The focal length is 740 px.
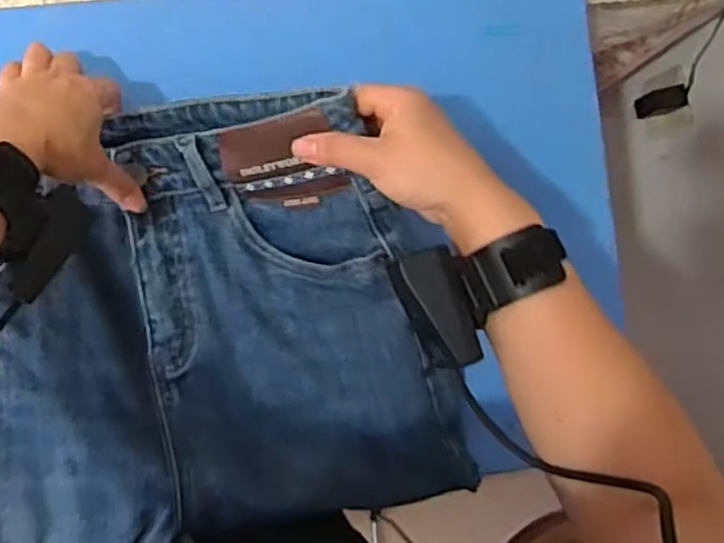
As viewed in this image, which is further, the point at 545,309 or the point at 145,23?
the point at 145,23

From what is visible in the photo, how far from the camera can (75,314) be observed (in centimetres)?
51.1

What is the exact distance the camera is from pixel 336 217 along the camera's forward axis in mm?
491

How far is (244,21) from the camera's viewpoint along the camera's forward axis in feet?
1.93

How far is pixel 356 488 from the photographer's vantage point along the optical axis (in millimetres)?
563

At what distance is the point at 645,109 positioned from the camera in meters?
1.02

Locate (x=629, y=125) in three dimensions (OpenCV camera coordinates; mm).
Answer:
(387, -215, 1146)

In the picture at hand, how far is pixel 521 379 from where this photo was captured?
0.43 m

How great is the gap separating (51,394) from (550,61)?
1.522ft

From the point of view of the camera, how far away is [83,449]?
515mm

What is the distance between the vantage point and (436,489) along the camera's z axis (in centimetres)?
56.9

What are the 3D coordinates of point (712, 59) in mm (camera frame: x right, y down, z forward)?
(420, -257, 958)

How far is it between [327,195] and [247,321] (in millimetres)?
112

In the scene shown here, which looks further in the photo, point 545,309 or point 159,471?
point 159,471

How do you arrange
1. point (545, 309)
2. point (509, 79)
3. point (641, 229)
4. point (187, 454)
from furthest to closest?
1. point (641, 229)
2. point (509, 79)
3. point (187, 454)
4. point (545, 309)

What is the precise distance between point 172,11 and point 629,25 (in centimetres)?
47.9

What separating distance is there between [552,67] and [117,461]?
455mm

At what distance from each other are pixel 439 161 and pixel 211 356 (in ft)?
0.74

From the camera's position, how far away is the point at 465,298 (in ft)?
1.40

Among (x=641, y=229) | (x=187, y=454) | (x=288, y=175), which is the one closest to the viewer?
(x=288, y=175)

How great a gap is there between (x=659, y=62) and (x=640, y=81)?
2.10 inches

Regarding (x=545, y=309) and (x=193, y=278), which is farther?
(x=193, y=278)

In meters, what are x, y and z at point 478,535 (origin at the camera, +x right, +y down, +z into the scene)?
(0.201, 0.468, 1.348)
